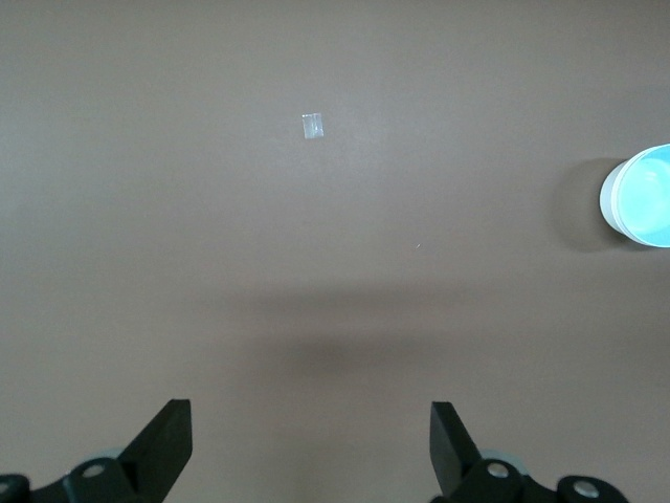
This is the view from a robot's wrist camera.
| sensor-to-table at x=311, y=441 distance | 57.6 cm |
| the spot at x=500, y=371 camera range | 55.1 cm |
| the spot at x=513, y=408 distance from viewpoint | 55.7 cm |
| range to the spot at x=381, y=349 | 55.2 cm |
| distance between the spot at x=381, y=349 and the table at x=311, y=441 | 17.0 cm |
